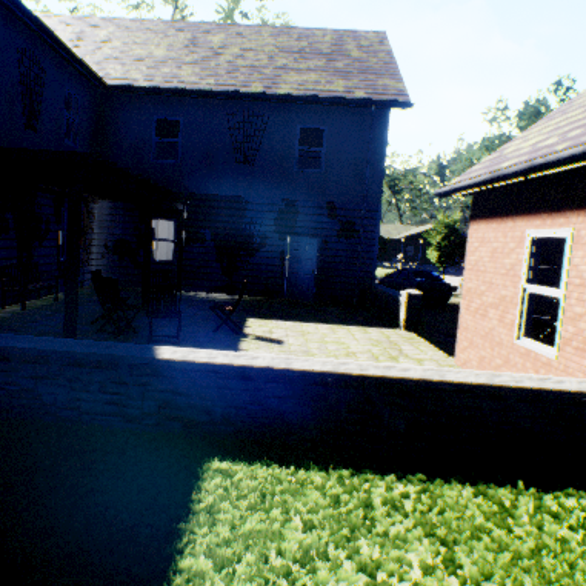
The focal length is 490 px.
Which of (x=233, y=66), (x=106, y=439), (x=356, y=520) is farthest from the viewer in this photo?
(x=233, y=66)

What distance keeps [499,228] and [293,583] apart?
21.5 ft

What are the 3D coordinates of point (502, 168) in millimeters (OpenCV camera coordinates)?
(3026, -1840, 7494)

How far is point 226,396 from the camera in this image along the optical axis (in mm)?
4993

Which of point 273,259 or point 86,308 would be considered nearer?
point 86,308

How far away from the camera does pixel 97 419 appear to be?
4.95 meters

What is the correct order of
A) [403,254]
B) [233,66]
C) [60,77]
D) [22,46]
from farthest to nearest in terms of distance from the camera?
[403,254]
[233,66]
[60,77]
[22,46]

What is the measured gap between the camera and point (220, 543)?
3.32 meters

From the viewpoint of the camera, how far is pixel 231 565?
121 inches

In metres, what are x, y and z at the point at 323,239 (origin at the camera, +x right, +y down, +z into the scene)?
(1.00, -1.91, 17.40)

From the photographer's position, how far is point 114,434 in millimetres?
4826

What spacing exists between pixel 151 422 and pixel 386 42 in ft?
67.1

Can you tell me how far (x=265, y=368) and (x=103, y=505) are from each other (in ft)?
6.38

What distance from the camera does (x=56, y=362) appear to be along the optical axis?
4.87 metres

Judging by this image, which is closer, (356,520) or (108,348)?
(356,520)

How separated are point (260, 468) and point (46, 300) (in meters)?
10.5

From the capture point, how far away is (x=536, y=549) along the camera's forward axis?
3.64m

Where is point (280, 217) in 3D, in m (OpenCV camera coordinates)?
(-0.50, -2.67, 17.24)

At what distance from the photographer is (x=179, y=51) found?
735 inches

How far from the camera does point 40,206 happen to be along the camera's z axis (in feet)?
41.4

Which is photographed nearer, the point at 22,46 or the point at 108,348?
the point at 108,348

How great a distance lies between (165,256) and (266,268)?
11.5m

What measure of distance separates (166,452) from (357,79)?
16.6 metres
